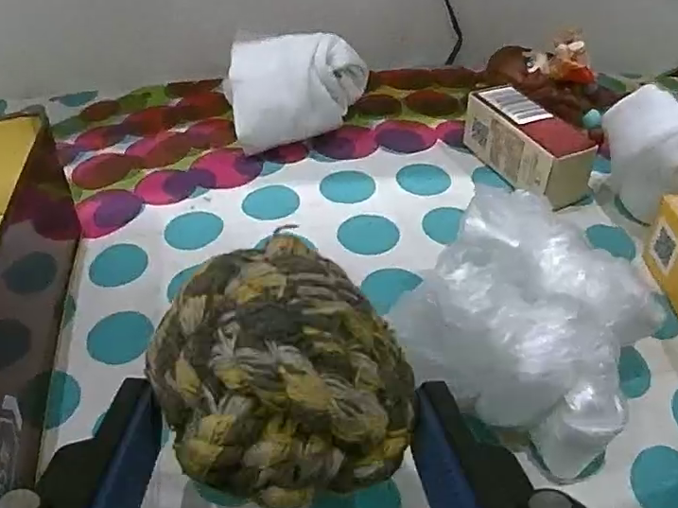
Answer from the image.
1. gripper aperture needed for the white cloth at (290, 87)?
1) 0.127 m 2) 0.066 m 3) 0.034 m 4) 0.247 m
2
